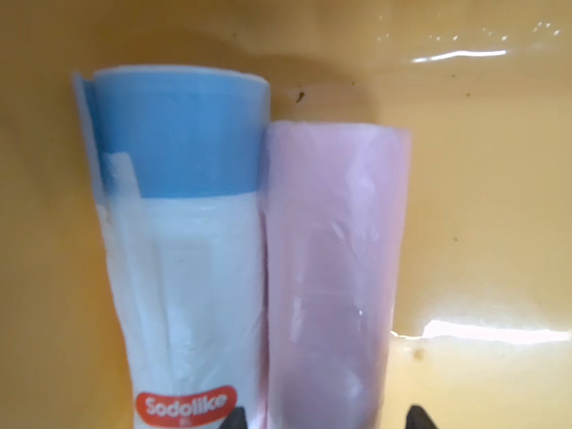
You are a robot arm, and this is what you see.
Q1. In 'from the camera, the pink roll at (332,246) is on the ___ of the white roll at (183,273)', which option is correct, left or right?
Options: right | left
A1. right

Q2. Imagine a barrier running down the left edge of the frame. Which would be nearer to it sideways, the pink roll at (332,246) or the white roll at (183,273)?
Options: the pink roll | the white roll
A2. the white roll

